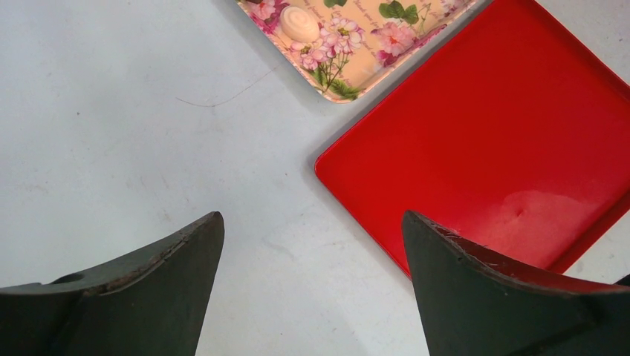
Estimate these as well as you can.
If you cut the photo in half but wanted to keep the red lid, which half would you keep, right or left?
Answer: Right.
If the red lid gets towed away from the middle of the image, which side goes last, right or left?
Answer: Left.
